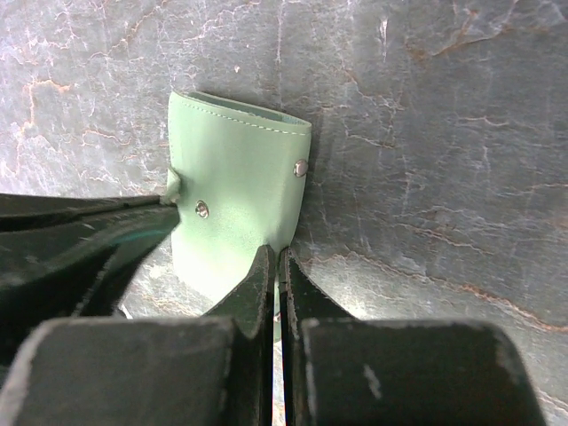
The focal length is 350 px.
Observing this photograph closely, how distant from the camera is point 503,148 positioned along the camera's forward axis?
0.098 meters

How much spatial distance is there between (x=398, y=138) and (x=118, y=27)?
6.71 inches

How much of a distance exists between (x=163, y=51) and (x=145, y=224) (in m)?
0.094

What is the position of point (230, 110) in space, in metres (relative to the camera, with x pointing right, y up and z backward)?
(-0.021, 0.042, -0.140)

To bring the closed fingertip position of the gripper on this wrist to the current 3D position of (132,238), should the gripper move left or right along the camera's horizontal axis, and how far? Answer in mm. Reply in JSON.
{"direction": "left", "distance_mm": 56}

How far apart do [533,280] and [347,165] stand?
0.069m

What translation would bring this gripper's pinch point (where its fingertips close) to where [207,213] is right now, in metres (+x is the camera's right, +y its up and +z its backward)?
(-0.034, 0.018, -0.018)

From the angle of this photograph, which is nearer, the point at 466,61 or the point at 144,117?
the point at 466,61

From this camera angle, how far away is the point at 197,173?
16.3cm

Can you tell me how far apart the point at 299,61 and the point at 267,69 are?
16 mm

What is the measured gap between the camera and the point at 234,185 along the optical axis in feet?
0.493

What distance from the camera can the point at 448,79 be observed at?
0.101 m

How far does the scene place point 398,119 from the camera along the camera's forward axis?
0.372ft

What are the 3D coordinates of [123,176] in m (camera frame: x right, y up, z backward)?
(-0.107, 0.026, -0.234)

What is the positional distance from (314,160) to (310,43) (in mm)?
42

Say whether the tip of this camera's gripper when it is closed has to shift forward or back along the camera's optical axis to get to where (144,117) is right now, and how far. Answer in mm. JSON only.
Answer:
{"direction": "forward", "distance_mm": 52}

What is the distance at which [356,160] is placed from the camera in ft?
0.416

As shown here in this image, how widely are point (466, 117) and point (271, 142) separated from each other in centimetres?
6.6

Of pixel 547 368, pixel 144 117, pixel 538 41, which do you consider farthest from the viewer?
pixel 144 117

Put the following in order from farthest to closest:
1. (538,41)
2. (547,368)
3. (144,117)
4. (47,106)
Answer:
(47,106) → (144,117) → (547,368) → (538,41)

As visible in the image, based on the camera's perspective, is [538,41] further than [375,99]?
No

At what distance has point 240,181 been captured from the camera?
5.81 inches

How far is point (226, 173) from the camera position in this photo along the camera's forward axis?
0.496 feet

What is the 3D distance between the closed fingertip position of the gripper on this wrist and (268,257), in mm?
20

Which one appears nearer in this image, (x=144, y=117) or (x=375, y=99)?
(x=375, y=99)

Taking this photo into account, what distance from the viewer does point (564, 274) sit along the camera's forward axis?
0.097 meters

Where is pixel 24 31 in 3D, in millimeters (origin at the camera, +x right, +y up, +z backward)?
(-200, 142, -267)
